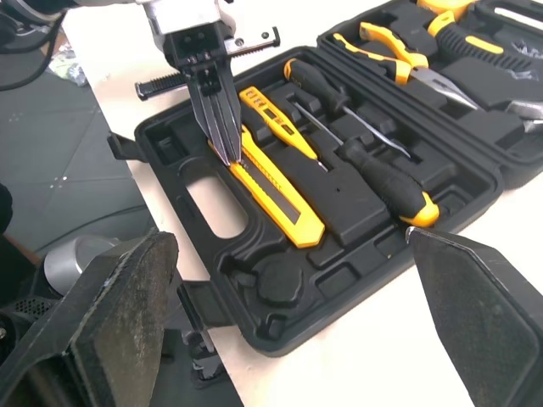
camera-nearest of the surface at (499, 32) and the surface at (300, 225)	the surface at (300, 225)
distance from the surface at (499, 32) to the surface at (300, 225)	25.9 cm
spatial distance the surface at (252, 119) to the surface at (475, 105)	17.7 cm
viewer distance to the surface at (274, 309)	19.9 cm
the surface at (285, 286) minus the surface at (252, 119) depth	-9.1 cm
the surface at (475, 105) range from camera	25.1 cm
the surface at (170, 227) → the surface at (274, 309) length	10.9 cm
